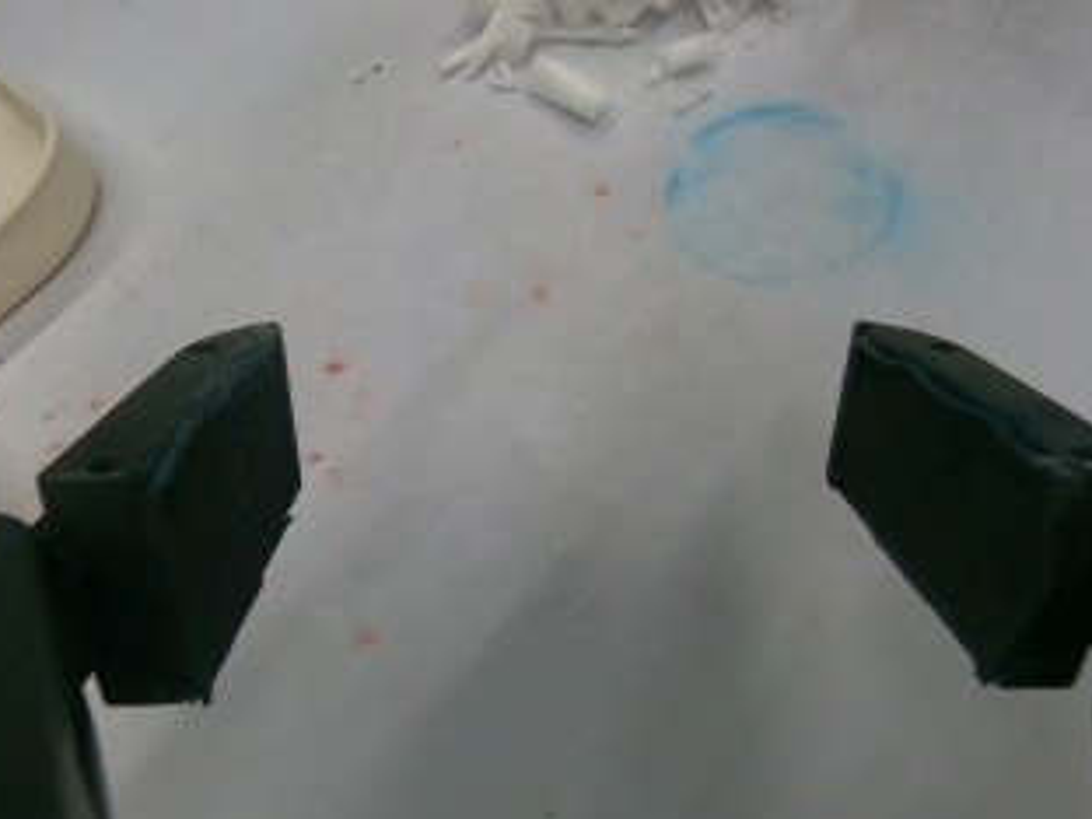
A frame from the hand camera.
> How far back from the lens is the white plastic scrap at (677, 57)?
Its depth is about 18.0 cm.
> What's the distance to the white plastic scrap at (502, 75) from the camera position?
I'd estimate 19.3 cm.
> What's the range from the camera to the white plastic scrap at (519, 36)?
It's about 19.7 cm away.
